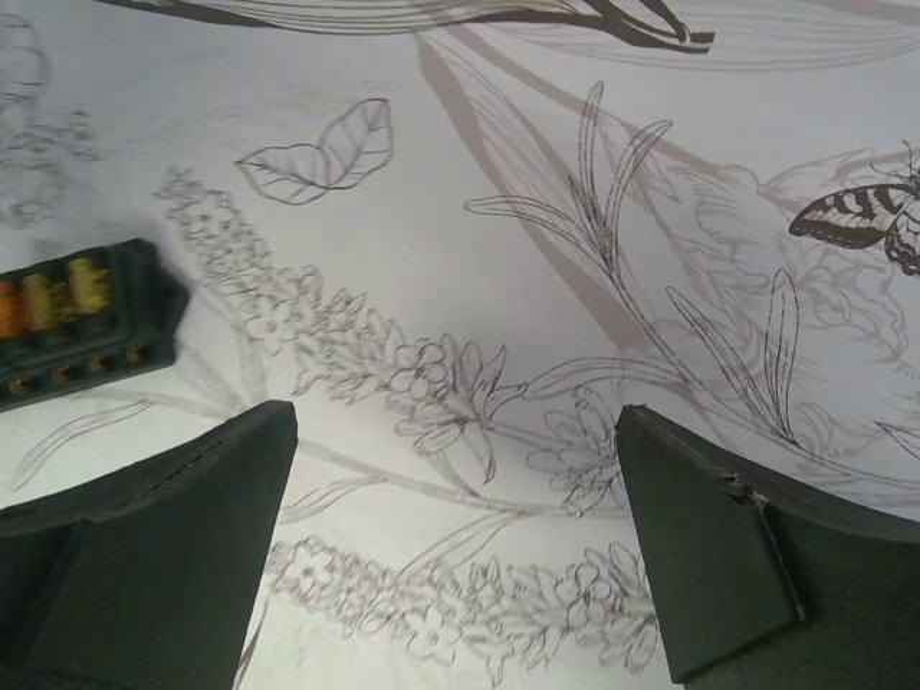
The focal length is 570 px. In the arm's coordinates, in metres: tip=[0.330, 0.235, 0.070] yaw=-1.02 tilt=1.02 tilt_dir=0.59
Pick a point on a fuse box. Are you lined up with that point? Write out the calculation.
Fuse box: at (91, 316)
Where the gripper would land if it went straight down: (463, 420)
Error right in the picture ≈ -0.128 m
Error up in the picture ≈ 0.036 m
Picture right, in the arm's axes = (cos(yaw), sin(yaw)) = (cos(-1.02), sin(-1.02)) = (0.523, -0.852)
Picture up, in the arm's axes = (-sin(yaw), cos(yaw)) = (0.852, 0.523)
Move = error right · picture right + error up · picture up = -0.128 · (0.523, -0.852) + 0.036 · (0.852, 0.523) = (-0.036, 0.128) m
Goal = tip + move = (0.330, 0.235) + (-0.036, 0.128) = (0.294, 0.363) m
Length of the move = √((-0.036)² + 0.128²) = 0.133 m
Lined up (within 0.02 m)? 0.133 ≥ 0.02, so no
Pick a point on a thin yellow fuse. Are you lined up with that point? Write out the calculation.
Thin yellow fuse: at (91, 286)
Where the gripper would land if it went straight down: (463, 420)
Error right in the picture ≈ -0.129 m
Error up in the picture ≈ 0.046 m
Picture right, in the arm's axes = (cos(yaw), sin(yaw)) = (cos(-1.02), sin(-1.02)) = (0.523, -0.852)
Picture up, in the arm's axes = (-sin(yaw), cos(yaw)) = (0.852, 0.523)
Move = error right · picture right + error up · picture up = -0.129 · (0.523, -0.852) + 0.046 · (0.852, 0.523) = (-0.028, 0.134) m
Goal = tip + move = (0.330, 0.235) + (-0.028, 0.134) = (0.302, 0.369) m
Length of the move = √((-0.028)² + 0.134²) = 0.137 m
Lined up (within 0.02 m)? 0.137 ≥ 0.02, so no
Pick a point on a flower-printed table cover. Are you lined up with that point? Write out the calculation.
Flower-printed table cover: at (462, 226)
Where the gripper would land if it went straight down: (463, 420)
Error right in the picture ≈ 0.000 m
Error up in the picture ≈ 0.074 m
Picture right, in the arm's axes = (cos(yaw), sin(yaw)) = (cos(-1.02), sin(-1.02)) = (0.523, -0.852)
Picture up, in the arm's axes = (-sin(yaw), cos(yaw)) = (0.852, 0.523)
Move = error right · picture right + error up · picture up = 0.000 · (0.523, -0.852) + 0.074 · (0.852, 0.523) = (0.063, 0.039) m
Goal = tip + move = (0.330, 0.235) + (0.063, 0.039) = (0.393, 0.274) m
Length of the move = √(0.063² + 0.039²) = 0.074 m
Lined up (within 0.02 m)? 0.074 ≥ 0.02, so no
